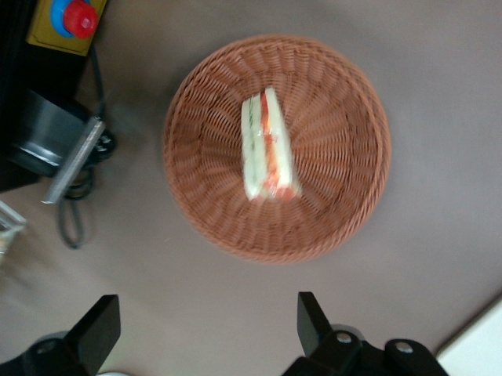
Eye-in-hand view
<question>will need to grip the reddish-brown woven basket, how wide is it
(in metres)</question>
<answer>0.288 metres</answer>
